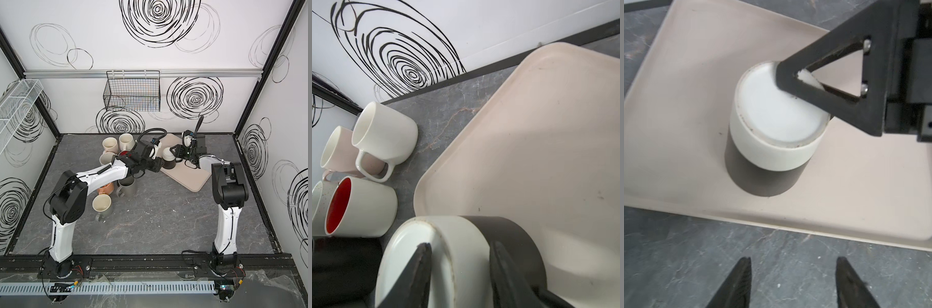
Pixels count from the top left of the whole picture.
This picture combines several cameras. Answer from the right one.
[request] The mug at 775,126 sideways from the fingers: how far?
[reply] 1.1 cm to the left
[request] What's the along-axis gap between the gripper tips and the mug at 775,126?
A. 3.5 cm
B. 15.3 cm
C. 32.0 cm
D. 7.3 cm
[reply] D.
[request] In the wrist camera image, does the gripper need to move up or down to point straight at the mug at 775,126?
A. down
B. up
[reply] B.
